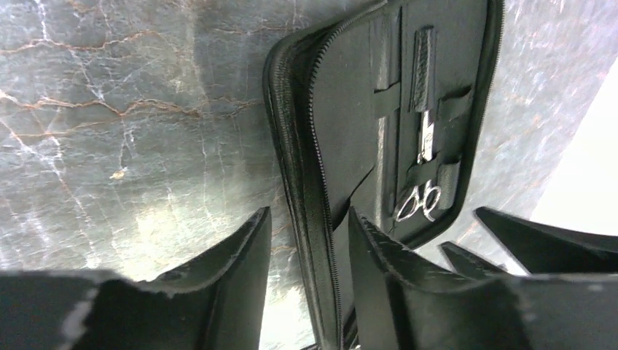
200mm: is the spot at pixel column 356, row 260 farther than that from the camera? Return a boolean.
False
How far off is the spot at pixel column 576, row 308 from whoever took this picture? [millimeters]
It's roughly 32mm from the lens.
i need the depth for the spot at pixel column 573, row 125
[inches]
That's 21.6in.
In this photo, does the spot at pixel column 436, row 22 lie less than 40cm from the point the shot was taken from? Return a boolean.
True
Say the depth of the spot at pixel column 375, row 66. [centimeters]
Approximately 18.3cm.
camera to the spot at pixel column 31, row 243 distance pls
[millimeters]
121mm or so.
